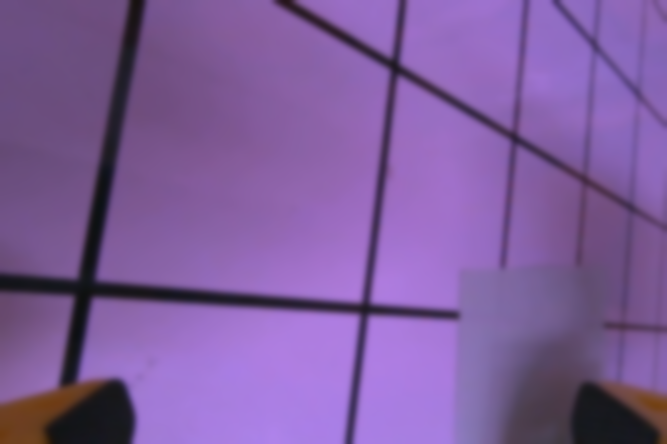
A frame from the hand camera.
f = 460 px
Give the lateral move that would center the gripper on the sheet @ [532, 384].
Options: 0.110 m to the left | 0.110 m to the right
0.110 m to the right
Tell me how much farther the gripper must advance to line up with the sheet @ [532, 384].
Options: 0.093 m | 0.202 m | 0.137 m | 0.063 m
0.137 m
